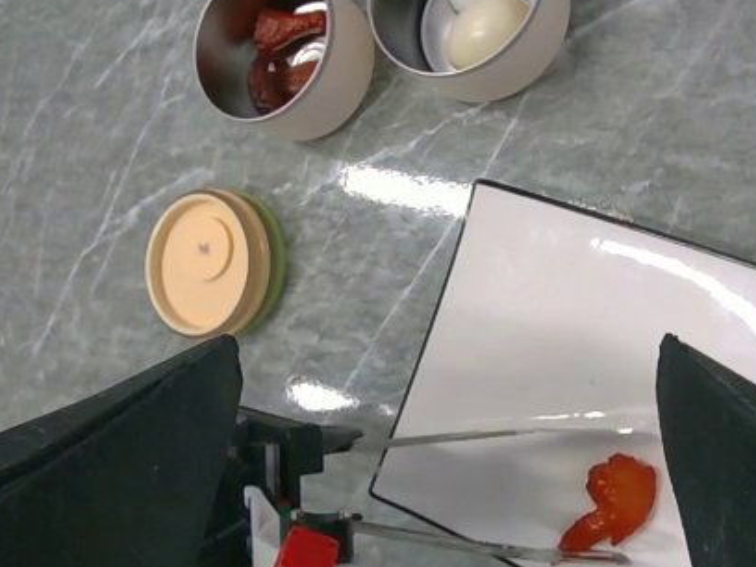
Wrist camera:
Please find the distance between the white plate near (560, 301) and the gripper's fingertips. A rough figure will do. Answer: 12 inches.
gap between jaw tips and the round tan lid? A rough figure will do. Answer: 17 inches.
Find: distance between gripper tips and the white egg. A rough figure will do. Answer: 13 inches.
